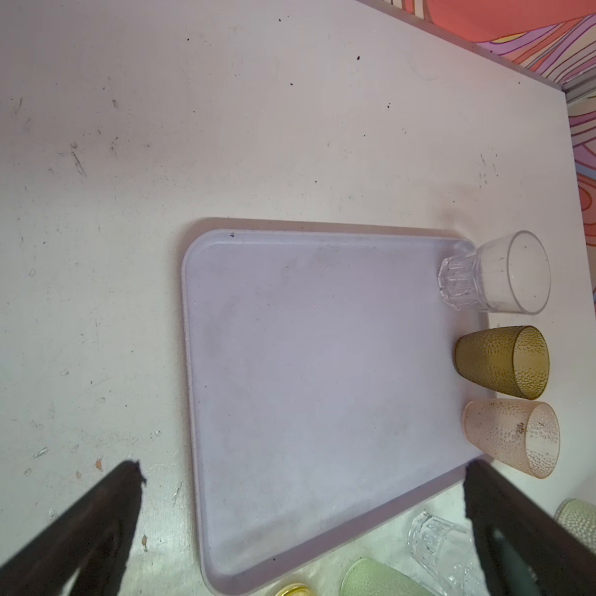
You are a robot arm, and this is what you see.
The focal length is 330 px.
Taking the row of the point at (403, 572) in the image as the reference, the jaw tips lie above it.
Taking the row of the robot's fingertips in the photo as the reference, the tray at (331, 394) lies above it.
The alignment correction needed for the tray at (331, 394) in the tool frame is 0.029 m right and 0.138 m down.
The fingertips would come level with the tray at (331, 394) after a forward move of 0.183 m.
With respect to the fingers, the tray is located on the right.
